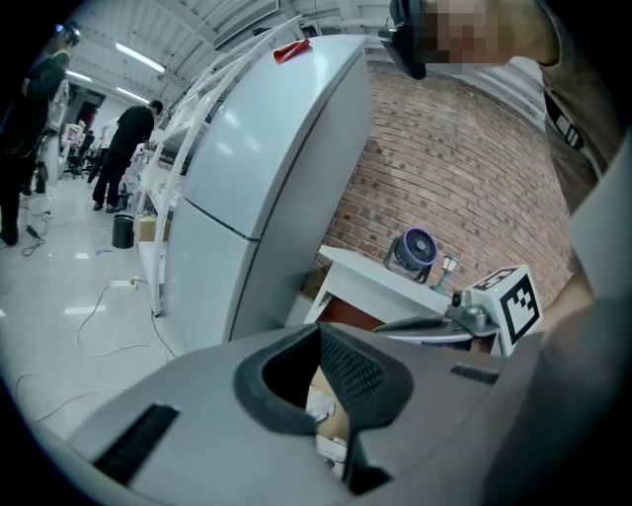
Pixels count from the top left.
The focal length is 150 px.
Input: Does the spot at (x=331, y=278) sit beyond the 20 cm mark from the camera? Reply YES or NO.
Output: YES
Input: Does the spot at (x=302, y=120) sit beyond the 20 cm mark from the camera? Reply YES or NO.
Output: YES
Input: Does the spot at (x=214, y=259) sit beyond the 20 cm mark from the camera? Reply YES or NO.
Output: YES
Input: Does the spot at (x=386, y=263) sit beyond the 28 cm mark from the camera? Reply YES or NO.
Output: YES
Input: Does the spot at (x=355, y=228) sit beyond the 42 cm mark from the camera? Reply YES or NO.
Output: YES
